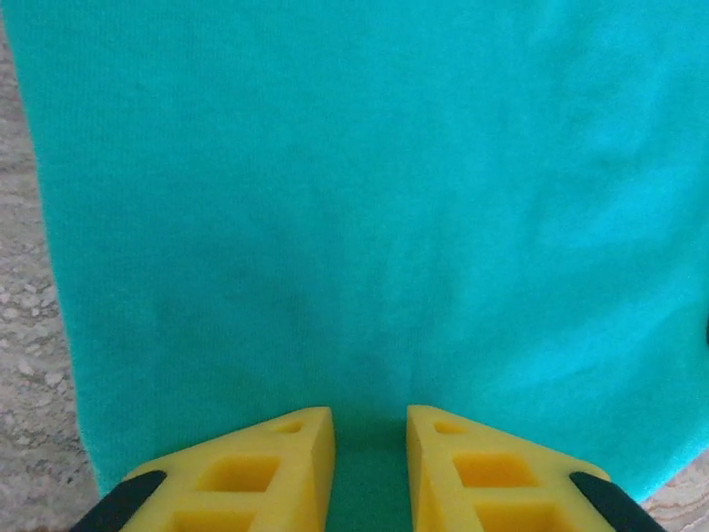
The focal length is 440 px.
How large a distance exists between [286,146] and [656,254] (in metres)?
0.115

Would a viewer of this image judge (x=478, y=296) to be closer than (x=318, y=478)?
No

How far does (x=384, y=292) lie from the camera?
0.095m

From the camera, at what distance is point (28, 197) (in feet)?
0.247

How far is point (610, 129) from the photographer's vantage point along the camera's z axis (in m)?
0.121

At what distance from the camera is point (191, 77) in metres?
0.086

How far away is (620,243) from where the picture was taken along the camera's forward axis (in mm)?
126

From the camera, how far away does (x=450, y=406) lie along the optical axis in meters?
0.104

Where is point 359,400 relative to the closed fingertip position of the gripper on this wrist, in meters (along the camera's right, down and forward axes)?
(-0.001, -0.006, 0.000)

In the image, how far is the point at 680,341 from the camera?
13.1 cm

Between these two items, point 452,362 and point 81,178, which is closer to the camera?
point 81,178

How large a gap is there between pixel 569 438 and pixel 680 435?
3.4cm

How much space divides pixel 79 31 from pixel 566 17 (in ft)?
0.368

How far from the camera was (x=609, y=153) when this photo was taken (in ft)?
0.398

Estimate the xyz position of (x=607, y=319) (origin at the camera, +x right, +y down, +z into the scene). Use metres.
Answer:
(0.071, 0.015, 0.123)

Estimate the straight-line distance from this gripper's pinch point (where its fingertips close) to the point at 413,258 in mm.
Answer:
39

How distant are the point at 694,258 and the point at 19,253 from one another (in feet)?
0.574

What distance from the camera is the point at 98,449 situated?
0.076m

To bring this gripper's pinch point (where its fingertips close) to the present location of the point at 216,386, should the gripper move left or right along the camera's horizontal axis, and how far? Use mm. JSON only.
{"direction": "left", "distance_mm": 29}

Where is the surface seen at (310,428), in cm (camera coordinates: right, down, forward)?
(-0.9, 2.9, 7.8)

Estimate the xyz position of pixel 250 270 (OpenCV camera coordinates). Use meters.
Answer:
(-0.022, 0.001, 0.086)

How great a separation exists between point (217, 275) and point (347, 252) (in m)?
0.026

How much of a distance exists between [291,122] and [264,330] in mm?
44

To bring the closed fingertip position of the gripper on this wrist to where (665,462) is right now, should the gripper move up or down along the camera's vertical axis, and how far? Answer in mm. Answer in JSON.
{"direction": "down", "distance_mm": 18}

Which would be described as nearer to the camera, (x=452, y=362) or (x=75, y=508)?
(x=75, y=508)
